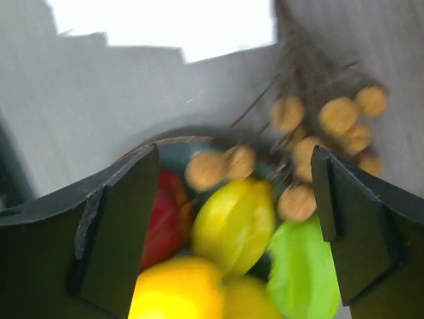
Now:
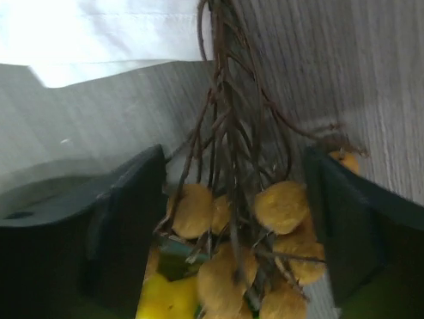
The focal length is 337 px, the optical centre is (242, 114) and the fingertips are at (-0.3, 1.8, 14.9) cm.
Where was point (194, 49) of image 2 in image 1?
[269, 38]
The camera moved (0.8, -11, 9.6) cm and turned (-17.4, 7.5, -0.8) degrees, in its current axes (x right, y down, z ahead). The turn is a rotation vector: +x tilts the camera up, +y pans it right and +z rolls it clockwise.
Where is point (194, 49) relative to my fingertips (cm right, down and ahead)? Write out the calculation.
Same point in image 1: (269, 38)
Lens distortion: small
Without the rotation = (269, 38) rotated by (17.4, -7.5, 0.8) degrees = (227, -81)
Shift in y = -81 - 49 = -130 px
Pixels from centre = -81 - 114 = -195 px
Depth = (focal length · move down - pixels from centre · move ahead) / shift = (337 · (-11) - (-195) · 9.6) / (-130) = (-3707 - (-1872)) / (-130) = -1835 / (-130) = 14.1 cm
Right of the camera = (x - centre x) · depth / focal length = (194 - 242) · 14.1 / 337 = -2.0 cm
Down from the camera = (y - centre y) · depth / focal length = (49 - 114) · 14.1 / 337 = -2.7 cm
From the fingertips = (right, down, depth) - fingertips = (-2.0, -2.7, 14.1) - (-0.3, 1.8, 14.9) = (-1.7, -4.5, -0.8) cm
If I closed now, would that point be between the fingertips? no
